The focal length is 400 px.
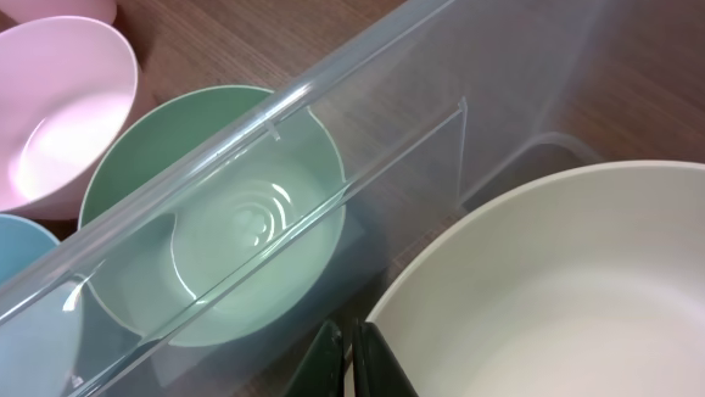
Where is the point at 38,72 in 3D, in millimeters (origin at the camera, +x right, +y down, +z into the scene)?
(-192, -77, 241)

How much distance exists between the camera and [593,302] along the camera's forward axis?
4.93 inches

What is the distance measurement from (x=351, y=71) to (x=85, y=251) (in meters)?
0.064

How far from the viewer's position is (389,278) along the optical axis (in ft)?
0.643

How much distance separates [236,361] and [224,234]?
0.065 m

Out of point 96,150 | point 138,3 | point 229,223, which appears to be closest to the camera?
point 229,223

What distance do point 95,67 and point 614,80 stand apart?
318 mm

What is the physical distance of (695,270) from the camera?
120 millimetres

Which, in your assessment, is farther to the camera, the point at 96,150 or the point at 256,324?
the point at 96,150

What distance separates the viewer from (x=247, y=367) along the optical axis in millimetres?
188

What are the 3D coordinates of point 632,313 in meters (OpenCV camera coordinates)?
(0.089, 0.036, 0.123)

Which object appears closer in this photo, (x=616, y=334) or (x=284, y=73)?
(x=616, y=334)

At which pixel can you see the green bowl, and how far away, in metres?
(216, 256), 0.210 metres

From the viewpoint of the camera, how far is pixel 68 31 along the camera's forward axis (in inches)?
8.94

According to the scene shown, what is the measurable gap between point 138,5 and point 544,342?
0.336 m

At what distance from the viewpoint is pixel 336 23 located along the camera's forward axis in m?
0.267

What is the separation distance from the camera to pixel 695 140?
0.211 metres

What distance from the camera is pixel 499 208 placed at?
0.377 ft
